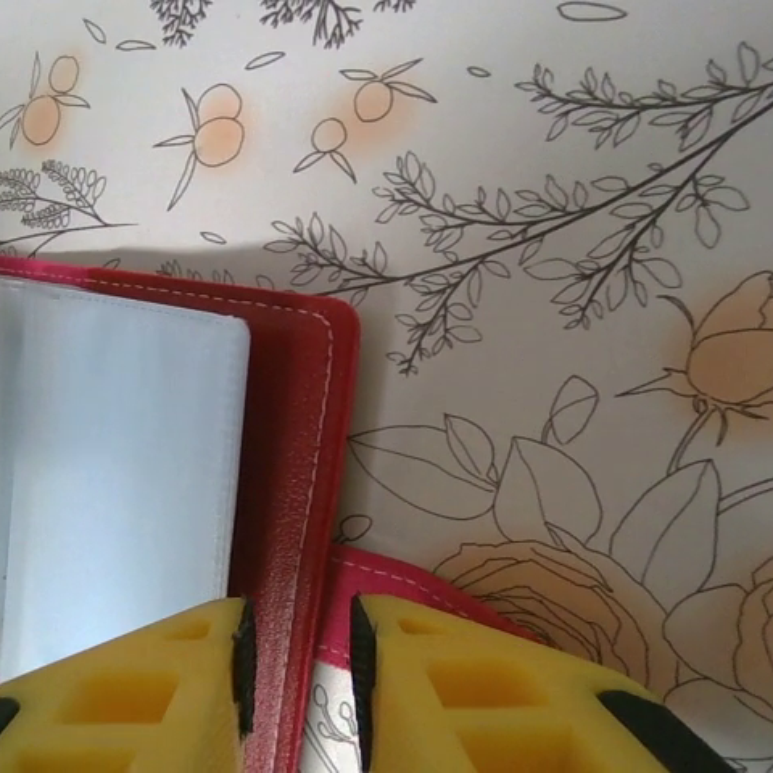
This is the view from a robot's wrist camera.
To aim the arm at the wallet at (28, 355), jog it 0.051 m to the left and 0.028 m up.
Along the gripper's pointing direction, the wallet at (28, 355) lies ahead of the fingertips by 0.039 m.
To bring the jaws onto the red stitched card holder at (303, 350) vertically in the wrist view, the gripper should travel 0.035 m up.
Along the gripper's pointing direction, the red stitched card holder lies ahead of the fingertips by 0.021 m.
